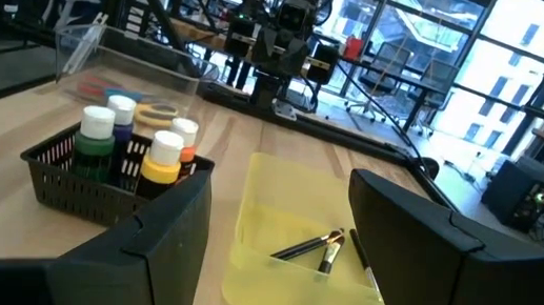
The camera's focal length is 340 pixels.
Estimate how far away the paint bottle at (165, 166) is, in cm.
29.5
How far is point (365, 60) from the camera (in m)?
4.36
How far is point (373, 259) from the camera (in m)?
0.09
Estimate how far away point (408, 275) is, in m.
0.07
